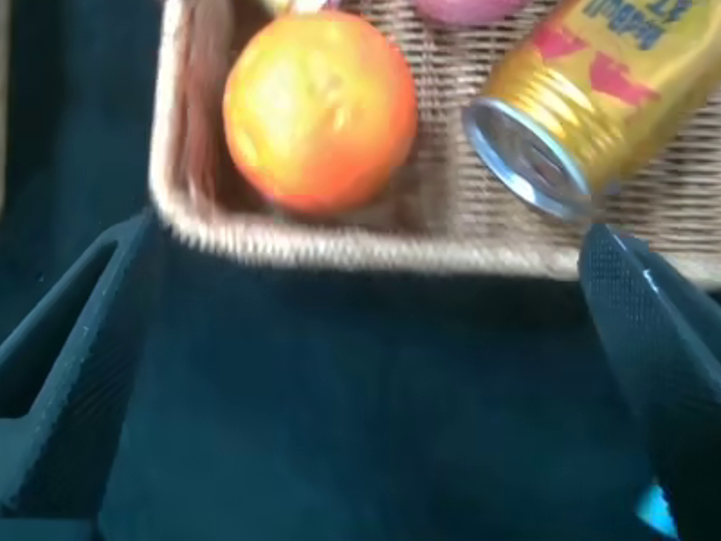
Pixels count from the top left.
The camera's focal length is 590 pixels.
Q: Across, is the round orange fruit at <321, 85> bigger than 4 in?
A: no
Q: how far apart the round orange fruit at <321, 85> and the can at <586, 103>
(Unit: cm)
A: It's about 8.6 cm.
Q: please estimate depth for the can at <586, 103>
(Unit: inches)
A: That's 7.4 in.
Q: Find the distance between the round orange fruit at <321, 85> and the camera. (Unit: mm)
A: Close to 185 mm.
